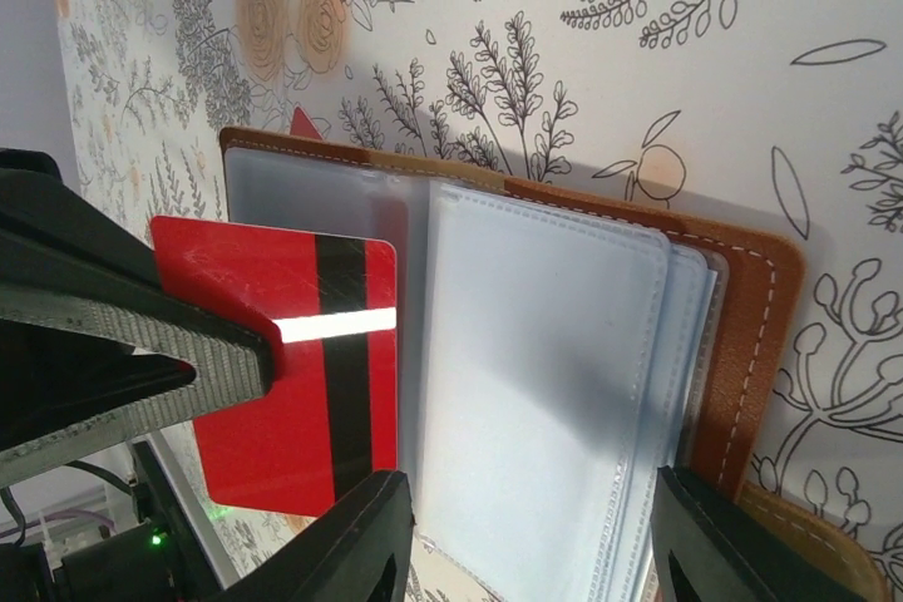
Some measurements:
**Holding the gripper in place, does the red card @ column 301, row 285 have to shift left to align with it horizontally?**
no

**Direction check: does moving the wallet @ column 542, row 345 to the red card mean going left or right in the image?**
left

